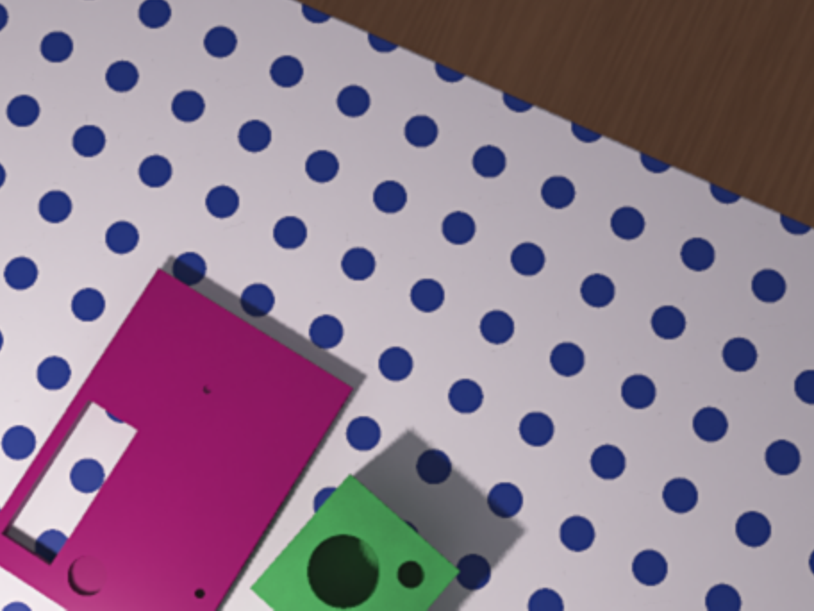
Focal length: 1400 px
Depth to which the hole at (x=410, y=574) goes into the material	1 in
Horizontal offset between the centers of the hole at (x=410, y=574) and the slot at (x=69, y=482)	9 in
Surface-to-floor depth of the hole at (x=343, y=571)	2 in
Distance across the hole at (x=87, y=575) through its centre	1 in
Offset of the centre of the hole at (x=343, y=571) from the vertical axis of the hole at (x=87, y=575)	6 in
